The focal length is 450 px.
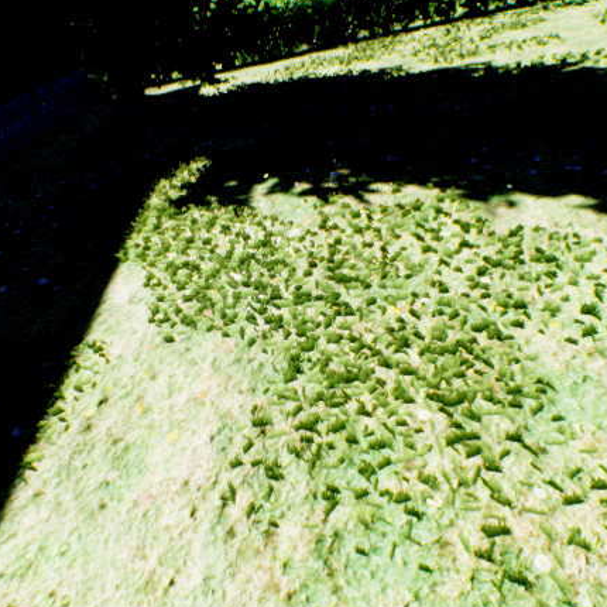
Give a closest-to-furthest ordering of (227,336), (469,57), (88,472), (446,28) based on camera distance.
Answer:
(88,472)
(227,336)
(469,57)
(446,28)

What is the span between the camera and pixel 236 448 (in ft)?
8.83

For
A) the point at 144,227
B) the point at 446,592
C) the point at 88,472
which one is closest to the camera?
the point at 446,592

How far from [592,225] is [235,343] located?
3.31 meters

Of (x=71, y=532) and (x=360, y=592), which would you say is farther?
(x=71, y=532)

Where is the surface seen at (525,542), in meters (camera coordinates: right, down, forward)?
(0.98, 1.06, 2.11)

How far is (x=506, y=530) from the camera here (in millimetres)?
2133

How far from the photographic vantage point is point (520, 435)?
2.51 metres

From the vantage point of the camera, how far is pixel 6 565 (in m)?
2.22

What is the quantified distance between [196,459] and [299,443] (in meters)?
0.63

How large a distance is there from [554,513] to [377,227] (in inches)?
119

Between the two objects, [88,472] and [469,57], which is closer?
[88,472]

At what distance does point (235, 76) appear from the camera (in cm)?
1592

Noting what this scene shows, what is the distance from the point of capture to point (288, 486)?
245cm

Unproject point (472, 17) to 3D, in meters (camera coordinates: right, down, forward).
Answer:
(6.27, -10.77, 17.92)

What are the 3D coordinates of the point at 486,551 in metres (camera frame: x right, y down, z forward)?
(0.78, 1.07, 2.04)

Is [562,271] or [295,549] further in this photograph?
[562,271]

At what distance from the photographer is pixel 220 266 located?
449 cm

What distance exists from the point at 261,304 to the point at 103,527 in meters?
2.08

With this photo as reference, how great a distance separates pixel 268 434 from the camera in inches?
108

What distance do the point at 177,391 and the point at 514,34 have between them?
14451 mm

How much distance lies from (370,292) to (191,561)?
7.98 ft

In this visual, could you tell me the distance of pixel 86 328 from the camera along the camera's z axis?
3.97 metres
